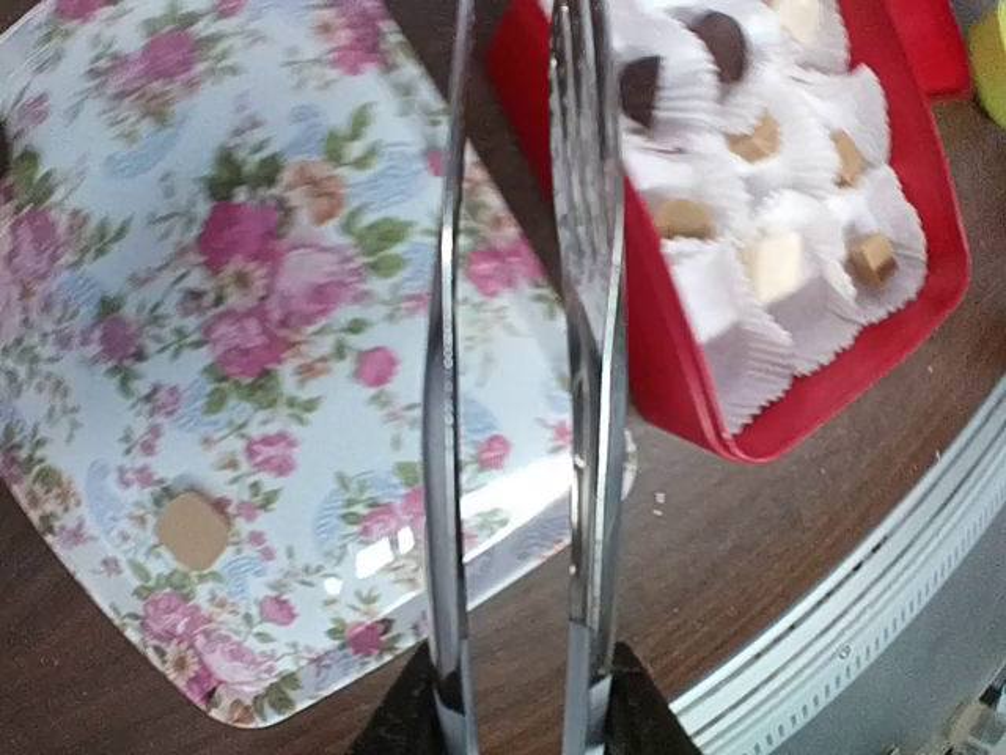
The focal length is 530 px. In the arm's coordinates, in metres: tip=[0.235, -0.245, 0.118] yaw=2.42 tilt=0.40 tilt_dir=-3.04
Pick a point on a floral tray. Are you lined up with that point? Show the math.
Floral tray: at (222, 197)
Where the gripper would land: (521, 667)
Error right in the picture ≈ -0.078 m
Error up in the picture ≈ 0.111 m
Picture right, in the arm's axes = (cos(yaw), sin(yaw)) = (cos(2.42), sin(2.42)) = (-0.751, 0.661)
Picture up, in the arm's axes = (-sin(yaw), cos(yaw)) = (-0.661, -0.751)
Move = error right · picture right + error up · picture up = -0.078 · (-0.751, 0.661) + 0.111 · (-0.661, -0.751) = (-0.015, -0.135) m
Target = tip + move = (0.235, -0.245) + (-0.015, -0.135) = (0.220, -0.380) m
Length of the move = √((-0.015)² + (-0.135)²) = 0.136 m
Lined up (within 0.02 m)? 0.136 ≥ 0.02, so no
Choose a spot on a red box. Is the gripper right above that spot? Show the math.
Red box: at (668, 376)
Where the gripper would land: (521, 667)
Error right in the picture ≈ 0.073 m
Error up in the picture ≈ 0.047 m
Picture right, in the arm's axes = (cos(yaw), sin(yaw)) = (cos(2.42), sin(2.42)) = (-0.751, 0.661)
Picture up, in the arm's axes = (-sin(yaw), cos(yaw)) = (-0.661, -0.751)
Move = error right · picture right + error up · picture up = 0.073 · (-0.751, 0.661) + 0.047 · (-0.661, -0.751) = (-0.086, 0.013) m
Target = tip + move = (0.235, -0.245) + (-0.086, 0.013) = (0.149, -0.232) m
Length of the move = √((-0.086)² + 0.013²) = 0.087 m
Lined up (within 0.02 m)? 0.087 ≥ 0.02, so no
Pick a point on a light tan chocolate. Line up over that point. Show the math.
Light tan chocolate: at (194, 530)
Where the gripper would land: (521, 667)
Error right in the picture ≈ -0.093 m
Error up in the picture ≈ -0.006 m, ignoring height (the point only appears above the landing spot because of the viewpoint)
Picture right, in the arm's axes = (cos(yaw), sin(yaw)) = (cos(2.42), sin(2.42)) = (-0.751, 0.661)
Picture up, in the arm's axes = (-sin(yaw), cos(yaw)) = (-0.661, -0.751)
Move = error right · picture right + error up · picture up = -0.093 · (-0.751, 0.661) + (-0.006) · (-0.661, -0.751) = (0.074, -0.057) m
Target = tip + move = (0.235, -0.245) + (0.074, -0.057) = (0.309, -0.302) m
Length of the move = √(0.074² + (-0.057)²) = 0.093 m
Lined up to begin with (within 0.02 m)? 0.093 ≥ 0.02, so no
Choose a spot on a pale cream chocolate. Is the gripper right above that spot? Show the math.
Pale cream chocolate: at (756, 145)
Where the gripper would land: (521, 667)
Error right in the picture ≈ 0.130 m
Error up in the picture ≈ 0.143 m
Picture right, in the arm's axes = (cos(yaw), sin(yaw)) = (cos(2.42), sin(2.42)) = (-0.751, 0.661)
Picture up, in the arm's axes = (-sin(yaw), cos(yaw)) = (-0.661, -0.751)
Move = error right · picture right + error up · picture up = 0.130 · (-0.751, 0.661) + 0.143 · (-0.661, -0.751) = (-0.192, -0.021) m
Target = tip + move = (0.235, -0.245) + (-0.192, -0.021) = (0.043, -0.266) m
Length of the move = √((-0.192)² + (-0.021)²) = 0.193 m
Lined up (within 0.02 m)? 0.193 ≥ 0.02, so no
